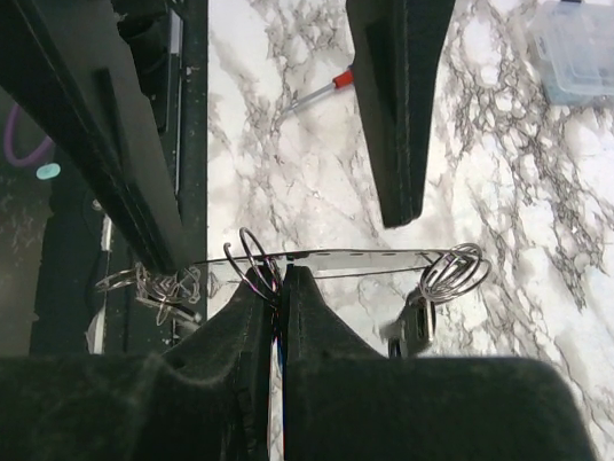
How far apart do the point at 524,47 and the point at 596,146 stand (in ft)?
0.526

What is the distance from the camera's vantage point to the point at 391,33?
84 mm

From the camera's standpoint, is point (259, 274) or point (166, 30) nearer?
point (259, 274)

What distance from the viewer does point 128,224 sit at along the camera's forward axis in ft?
0.327

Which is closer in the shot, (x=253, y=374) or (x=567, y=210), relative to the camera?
(x=253, y=374)

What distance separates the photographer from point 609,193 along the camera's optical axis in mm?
518

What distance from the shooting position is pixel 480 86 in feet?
1.818

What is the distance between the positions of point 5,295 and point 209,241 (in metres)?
0.191

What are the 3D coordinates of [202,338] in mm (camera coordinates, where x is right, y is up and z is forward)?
(-20, -21, 87)

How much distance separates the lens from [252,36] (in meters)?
0.547

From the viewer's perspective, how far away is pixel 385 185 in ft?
0.356

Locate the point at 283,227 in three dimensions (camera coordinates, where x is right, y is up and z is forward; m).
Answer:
(-0.024, 0.003, 0.461)

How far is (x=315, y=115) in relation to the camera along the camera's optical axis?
20.22 inches

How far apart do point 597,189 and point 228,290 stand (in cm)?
43.4

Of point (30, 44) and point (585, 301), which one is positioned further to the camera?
point (585, 301)

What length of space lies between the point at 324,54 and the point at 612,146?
36.9 centimetres

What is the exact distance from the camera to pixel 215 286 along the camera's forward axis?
434 millimetres

